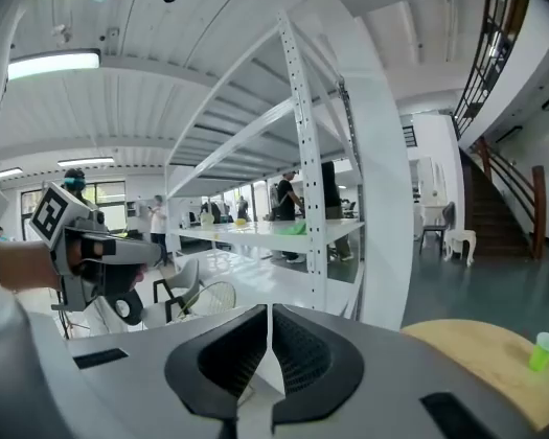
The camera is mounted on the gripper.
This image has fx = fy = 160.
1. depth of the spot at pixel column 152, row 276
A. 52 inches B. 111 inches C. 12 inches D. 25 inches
B
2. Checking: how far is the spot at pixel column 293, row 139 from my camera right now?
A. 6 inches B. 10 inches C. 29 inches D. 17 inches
C
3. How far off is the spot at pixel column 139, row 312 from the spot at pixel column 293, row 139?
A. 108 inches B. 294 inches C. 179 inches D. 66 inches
D
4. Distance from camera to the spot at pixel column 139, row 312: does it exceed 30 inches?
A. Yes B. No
A
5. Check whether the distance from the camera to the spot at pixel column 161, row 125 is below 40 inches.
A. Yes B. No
B
